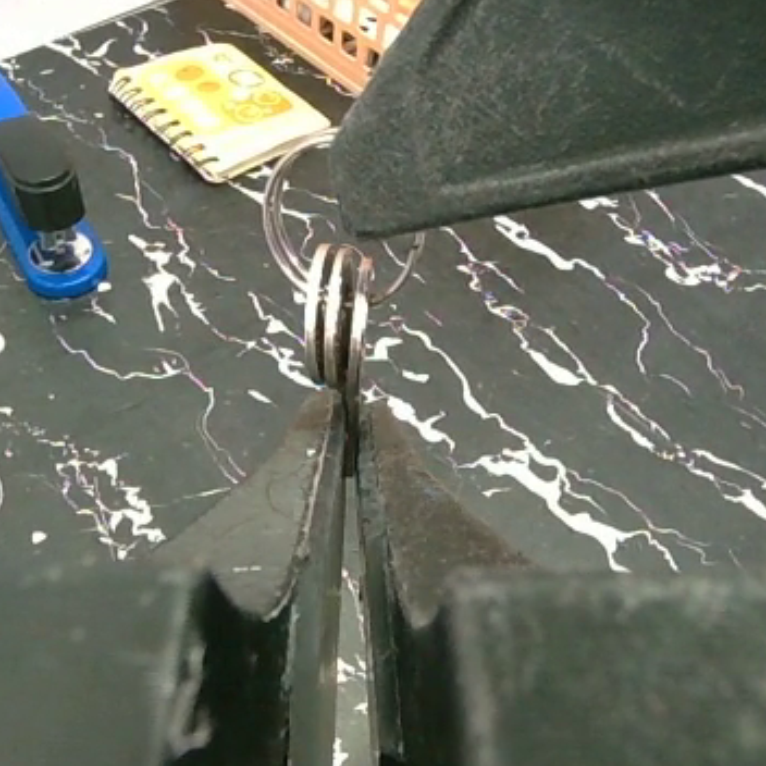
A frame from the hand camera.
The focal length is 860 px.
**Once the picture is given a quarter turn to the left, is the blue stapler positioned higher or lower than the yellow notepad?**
lower

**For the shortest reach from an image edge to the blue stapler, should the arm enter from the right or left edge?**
left

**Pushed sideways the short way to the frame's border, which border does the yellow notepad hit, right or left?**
left

